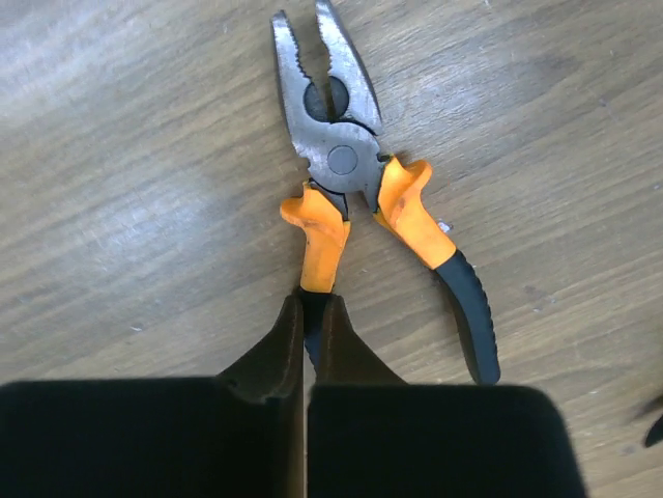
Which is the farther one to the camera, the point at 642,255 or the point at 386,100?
the point at 642,255

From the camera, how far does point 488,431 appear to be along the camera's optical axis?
1.23 inches

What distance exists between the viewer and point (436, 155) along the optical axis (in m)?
0.13

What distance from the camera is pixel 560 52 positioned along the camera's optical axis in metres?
0.12

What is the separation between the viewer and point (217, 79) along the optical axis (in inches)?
4.67

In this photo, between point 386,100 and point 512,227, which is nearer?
point 386,100

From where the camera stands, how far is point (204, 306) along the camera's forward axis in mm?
150

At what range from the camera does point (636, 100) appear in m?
0.13

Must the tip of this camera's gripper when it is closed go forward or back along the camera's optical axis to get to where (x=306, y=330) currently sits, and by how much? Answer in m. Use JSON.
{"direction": "back", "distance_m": 0.041}

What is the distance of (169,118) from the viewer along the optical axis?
0.12 m

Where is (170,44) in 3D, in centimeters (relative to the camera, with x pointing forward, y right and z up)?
(11.4, -4.6, 5.8)

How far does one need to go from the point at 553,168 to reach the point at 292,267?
0.317 feet

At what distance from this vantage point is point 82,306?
147 mm

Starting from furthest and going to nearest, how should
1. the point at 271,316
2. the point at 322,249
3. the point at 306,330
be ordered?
1. the point at 271,316
2. the point at 322,249
3. the point at 306,330

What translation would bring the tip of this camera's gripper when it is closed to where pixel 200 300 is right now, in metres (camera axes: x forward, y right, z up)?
(0.000, -0.043, 0.002)

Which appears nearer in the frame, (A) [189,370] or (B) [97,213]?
(B) [97,213]

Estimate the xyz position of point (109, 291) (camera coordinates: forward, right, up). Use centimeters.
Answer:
(14.5, -8.1, -1.4)

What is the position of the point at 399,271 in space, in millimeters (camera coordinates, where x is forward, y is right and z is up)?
(150, 24, -7)

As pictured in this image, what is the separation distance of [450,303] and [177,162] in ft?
0.36

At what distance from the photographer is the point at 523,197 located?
14.2 cm

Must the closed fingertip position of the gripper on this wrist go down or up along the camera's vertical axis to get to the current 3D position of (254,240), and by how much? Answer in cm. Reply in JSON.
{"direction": "up", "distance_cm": 2.3}

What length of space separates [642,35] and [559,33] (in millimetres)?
26

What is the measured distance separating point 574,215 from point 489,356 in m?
0.06

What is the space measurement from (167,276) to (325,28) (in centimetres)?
9.6

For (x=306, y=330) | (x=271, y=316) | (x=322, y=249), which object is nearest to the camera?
(x=306, y=330)

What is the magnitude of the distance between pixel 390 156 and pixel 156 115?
72 mm

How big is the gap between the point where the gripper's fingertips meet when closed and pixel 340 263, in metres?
0.02
